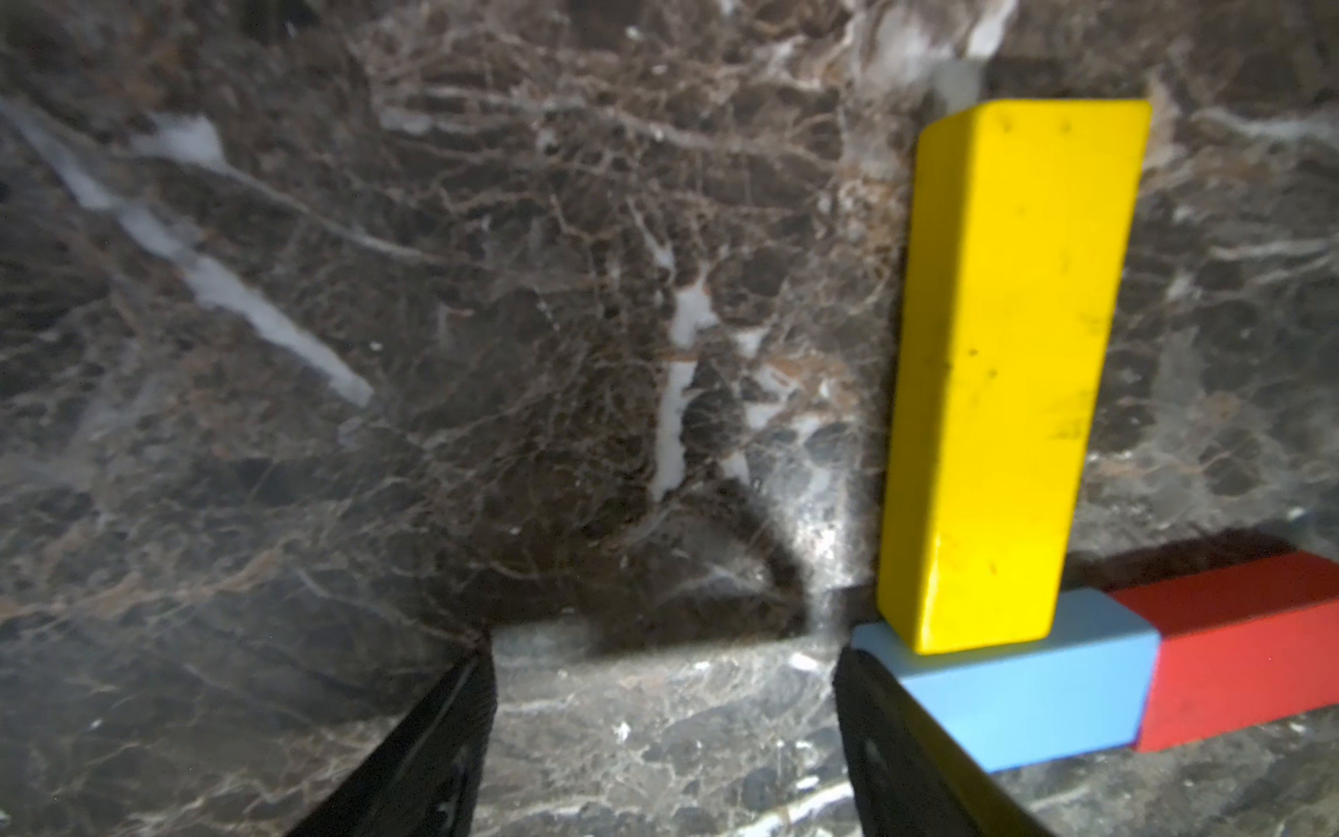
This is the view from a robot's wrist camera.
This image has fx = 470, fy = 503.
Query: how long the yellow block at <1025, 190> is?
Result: approximately 0.087 metres
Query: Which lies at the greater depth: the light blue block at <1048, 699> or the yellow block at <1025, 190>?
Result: the light blue block
